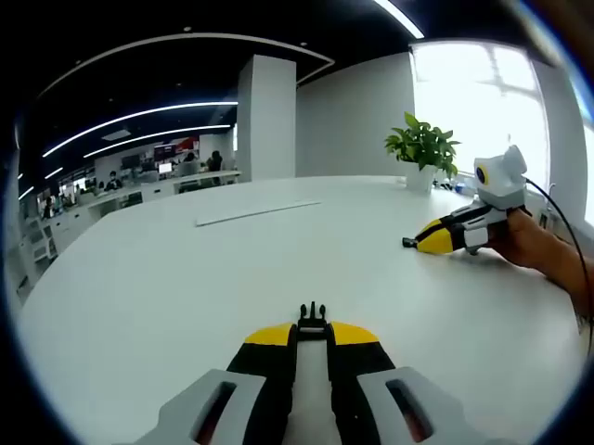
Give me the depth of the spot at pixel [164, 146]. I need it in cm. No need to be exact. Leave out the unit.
389
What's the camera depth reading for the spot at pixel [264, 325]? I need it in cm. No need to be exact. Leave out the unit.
12
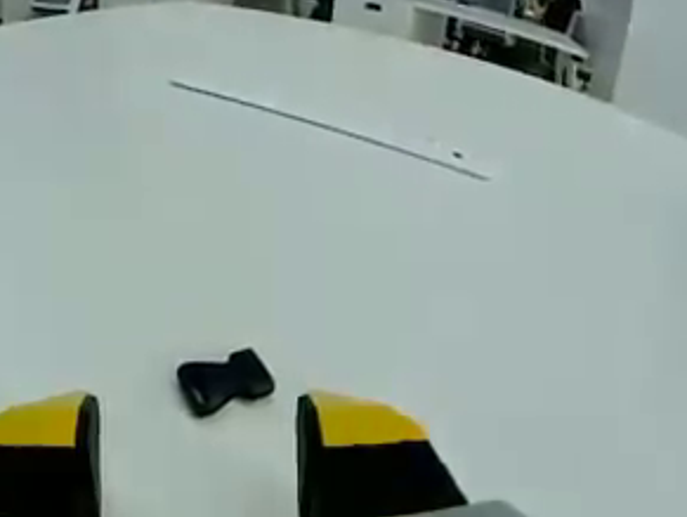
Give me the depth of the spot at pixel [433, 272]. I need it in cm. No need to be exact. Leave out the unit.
28
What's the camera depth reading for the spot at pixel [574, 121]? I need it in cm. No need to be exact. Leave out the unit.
76
